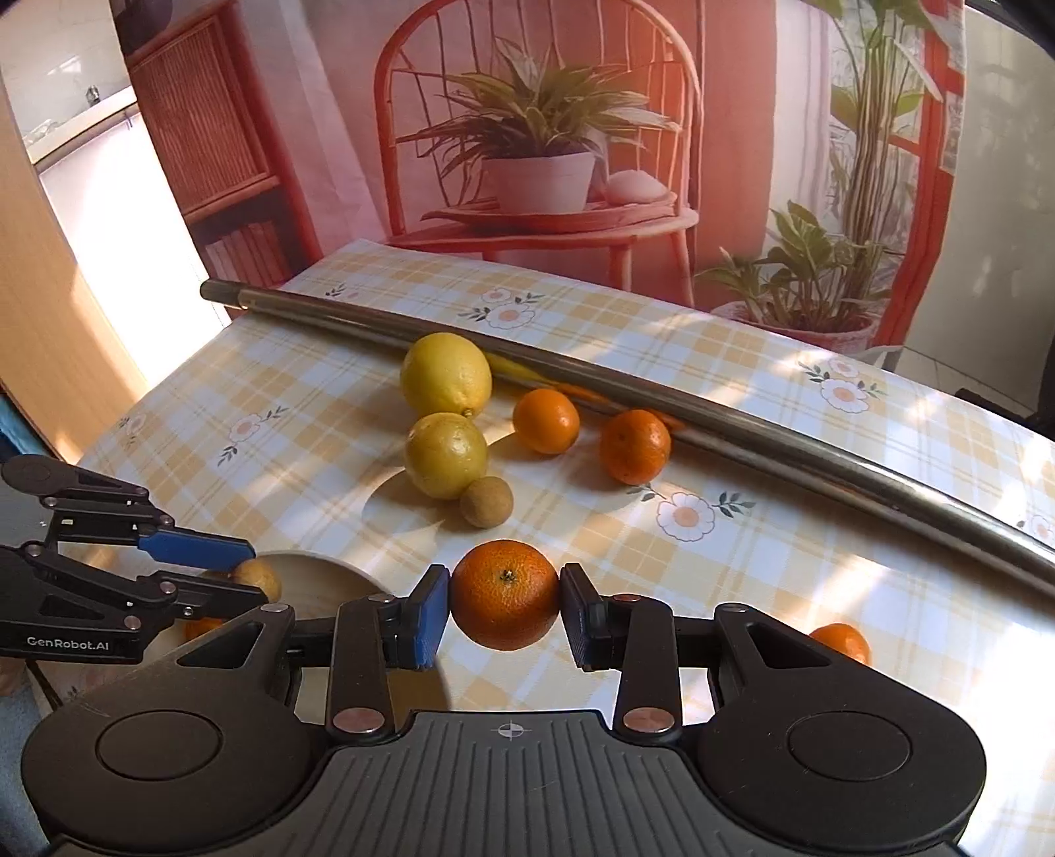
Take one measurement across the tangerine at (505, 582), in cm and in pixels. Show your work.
Physical span ≈ 3.1 cm
Endpoints: (505, 540), (505, 650)
Span in pixels = 650 - 540 = 110 px
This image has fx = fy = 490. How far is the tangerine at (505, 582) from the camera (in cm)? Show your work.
Depth = focal length * physical span / span in pixels = 490 * 3.1 / 110 = 13.8 cm
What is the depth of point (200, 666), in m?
0.07
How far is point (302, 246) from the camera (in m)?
0.61
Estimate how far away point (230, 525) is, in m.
0.29
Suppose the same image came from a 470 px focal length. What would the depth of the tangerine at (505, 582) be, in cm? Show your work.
Depth = focal length * physical span / span in pixels = 470 * 3.1 / 110 = 13.2 cm
